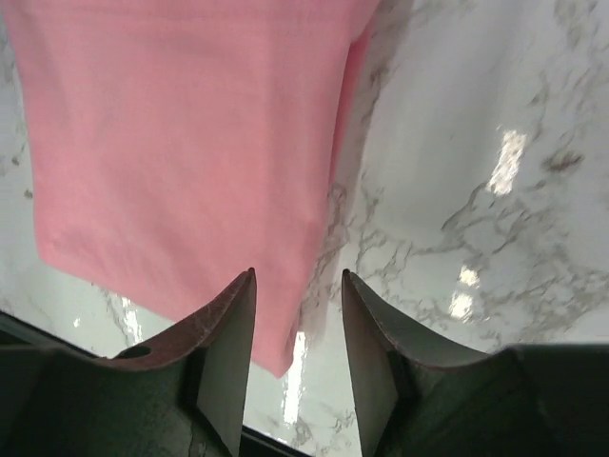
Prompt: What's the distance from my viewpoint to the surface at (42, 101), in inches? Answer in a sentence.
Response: In this image, the depth of the surface at (42, 101) is roughly 9.1 in.

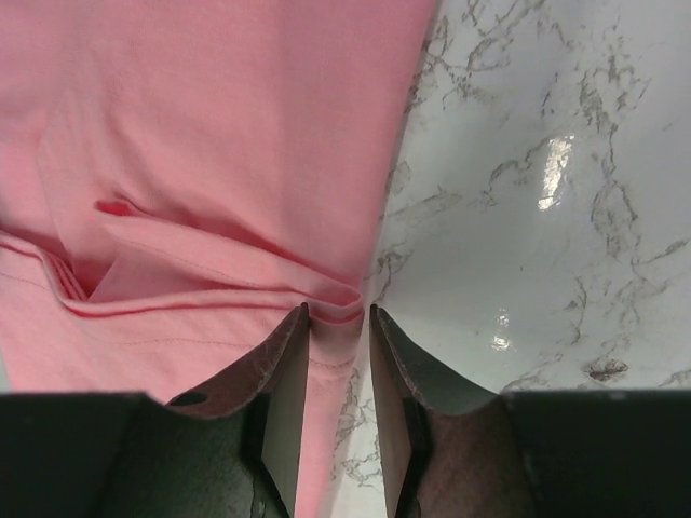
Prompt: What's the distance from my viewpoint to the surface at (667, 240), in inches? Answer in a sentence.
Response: In this image, the depth of the surface at (667, 240) is roughly 4.7 in.

